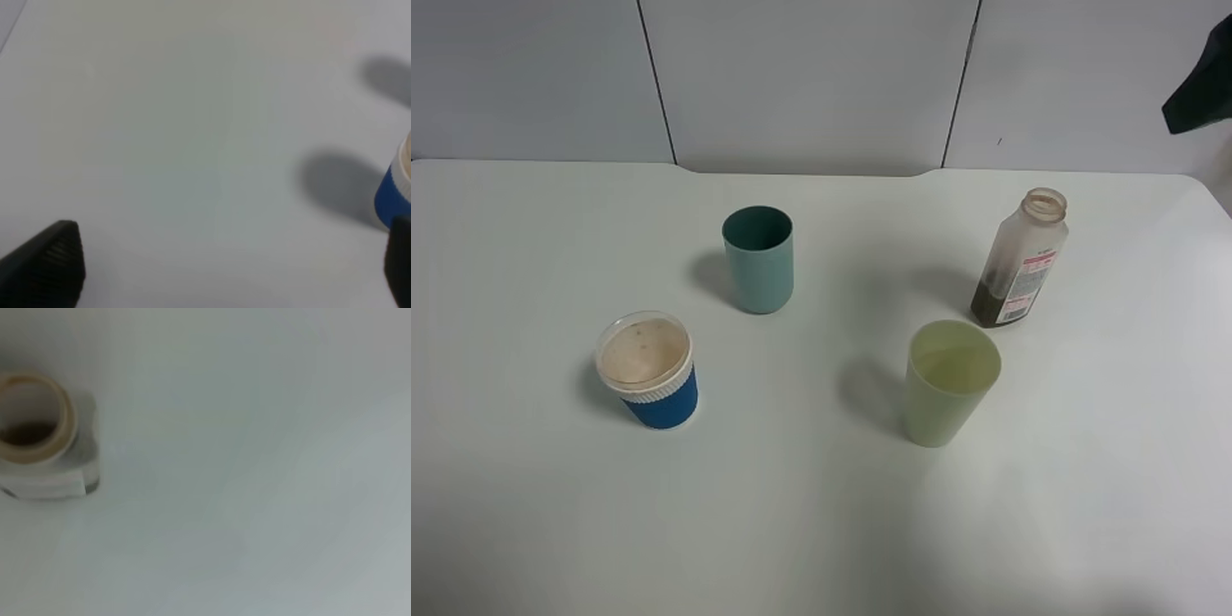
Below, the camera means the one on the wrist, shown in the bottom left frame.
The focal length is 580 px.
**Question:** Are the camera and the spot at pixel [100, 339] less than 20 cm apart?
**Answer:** No.

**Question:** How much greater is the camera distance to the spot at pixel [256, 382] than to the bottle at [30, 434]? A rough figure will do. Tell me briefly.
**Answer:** 17 cm farther.

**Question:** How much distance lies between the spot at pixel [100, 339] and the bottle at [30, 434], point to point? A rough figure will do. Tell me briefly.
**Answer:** Somewhere around 17 cm.

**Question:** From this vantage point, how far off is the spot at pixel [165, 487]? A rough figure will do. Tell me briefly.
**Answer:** Around 39 cm.

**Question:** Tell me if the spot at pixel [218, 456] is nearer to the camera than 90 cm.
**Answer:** Yes.

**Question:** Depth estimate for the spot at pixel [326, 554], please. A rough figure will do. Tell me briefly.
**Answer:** Somewhere near 40 cm.

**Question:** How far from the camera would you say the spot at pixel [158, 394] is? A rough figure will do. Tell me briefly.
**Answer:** Roughly 40 cm from the viewpoint.

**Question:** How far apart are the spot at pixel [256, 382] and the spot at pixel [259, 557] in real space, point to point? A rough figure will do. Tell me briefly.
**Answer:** Roughly 12 cm.

